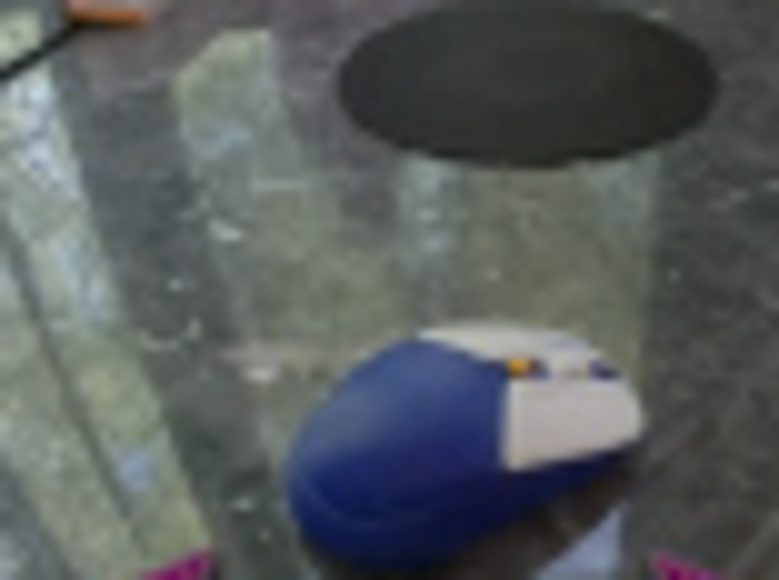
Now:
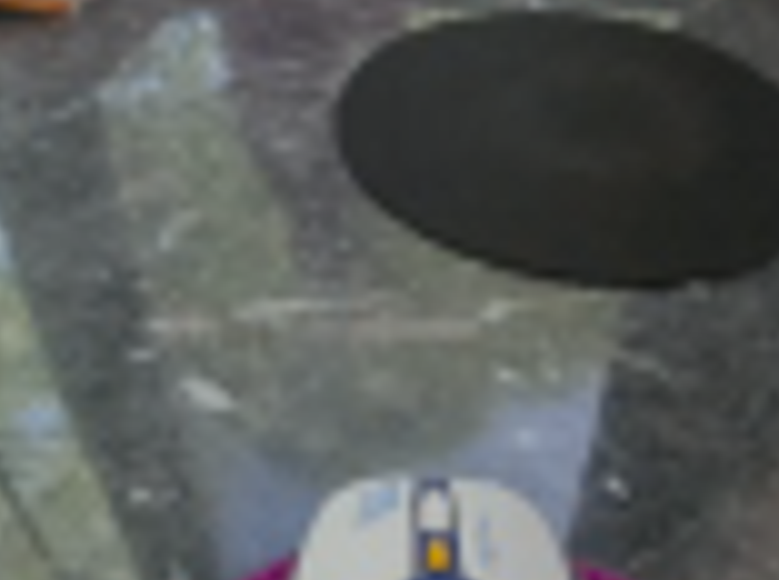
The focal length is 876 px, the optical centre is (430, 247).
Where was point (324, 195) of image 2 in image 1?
[323, 122]
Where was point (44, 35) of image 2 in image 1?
[126, 39]
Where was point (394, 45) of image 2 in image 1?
[389, 29]
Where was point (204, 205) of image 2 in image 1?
[238, 131]
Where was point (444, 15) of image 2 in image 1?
[429, 7]
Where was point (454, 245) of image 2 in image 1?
[408, 145]
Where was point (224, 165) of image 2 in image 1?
[255, 108]
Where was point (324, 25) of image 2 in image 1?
[339, 19]
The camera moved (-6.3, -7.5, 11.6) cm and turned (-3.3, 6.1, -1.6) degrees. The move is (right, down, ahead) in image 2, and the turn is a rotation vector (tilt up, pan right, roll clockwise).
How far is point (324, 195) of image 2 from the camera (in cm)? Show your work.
In image 1: (323, 122)
Lens distortion: small
Corrected for the turn = (323, 122) rotated by (3.3, -6.1, 1.6) degrees = (230, 63)
Parallax in y = 63 - 195 = -132 px
Pixels from centre = 63 - 247 = -184 px
Depth = (focal length * move down - pixels from centre * move ahead) / parallax = (876 * (-7.5) - (-184) * 11.6) / (-132) = (-6570 - (-2134.4)) / (-132) = -4435.6 / (-132) = 33.6 cm
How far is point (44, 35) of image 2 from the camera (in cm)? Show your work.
In image 1: (126, 39)
Lens distortion: too large to triangulate
Depth ≈ 44.7 cm
